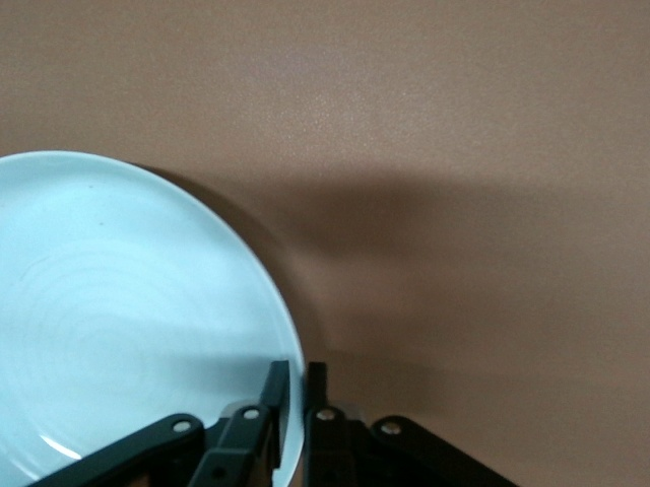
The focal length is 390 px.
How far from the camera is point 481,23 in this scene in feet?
0.464

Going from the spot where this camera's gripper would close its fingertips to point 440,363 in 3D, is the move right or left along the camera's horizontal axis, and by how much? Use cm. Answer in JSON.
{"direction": "right", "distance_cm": 5.9}

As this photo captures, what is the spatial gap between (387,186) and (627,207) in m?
0.092

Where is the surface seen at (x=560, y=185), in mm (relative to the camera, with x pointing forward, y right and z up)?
(150, 89, 23)

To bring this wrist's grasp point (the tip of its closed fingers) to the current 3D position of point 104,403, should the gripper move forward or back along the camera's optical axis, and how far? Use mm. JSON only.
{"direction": "forward", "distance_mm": 20}

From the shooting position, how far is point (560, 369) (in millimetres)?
164

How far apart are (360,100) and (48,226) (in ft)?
0.459

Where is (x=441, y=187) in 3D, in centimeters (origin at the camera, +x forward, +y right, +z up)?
(15.4, 4.4, 2.3)

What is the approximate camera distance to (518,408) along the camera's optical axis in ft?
0.555

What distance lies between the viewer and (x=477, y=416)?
171mm

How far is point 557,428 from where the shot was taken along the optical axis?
0.170 metres

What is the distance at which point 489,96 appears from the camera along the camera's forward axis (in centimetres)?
14.6

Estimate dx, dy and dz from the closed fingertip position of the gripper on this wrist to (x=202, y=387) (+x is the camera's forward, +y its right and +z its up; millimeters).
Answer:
(12, -45, -4)

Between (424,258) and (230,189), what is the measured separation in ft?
0.275

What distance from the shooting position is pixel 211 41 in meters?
0.150

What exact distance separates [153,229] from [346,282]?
8.2cm

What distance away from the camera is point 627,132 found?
0.144m

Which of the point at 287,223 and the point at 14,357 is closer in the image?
the point at 287,223

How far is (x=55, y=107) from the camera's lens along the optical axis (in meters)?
0.160

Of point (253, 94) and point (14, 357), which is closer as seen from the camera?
point (253, 94)

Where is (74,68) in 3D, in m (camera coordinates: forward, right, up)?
(0.156, -0.102, 0.071)

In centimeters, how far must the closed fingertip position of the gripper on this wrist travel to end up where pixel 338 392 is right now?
2.0

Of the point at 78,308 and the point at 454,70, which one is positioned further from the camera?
the point at 78,308

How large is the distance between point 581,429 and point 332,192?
14.9 centimetres

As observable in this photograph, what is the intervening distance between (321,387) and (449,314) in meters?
0.062
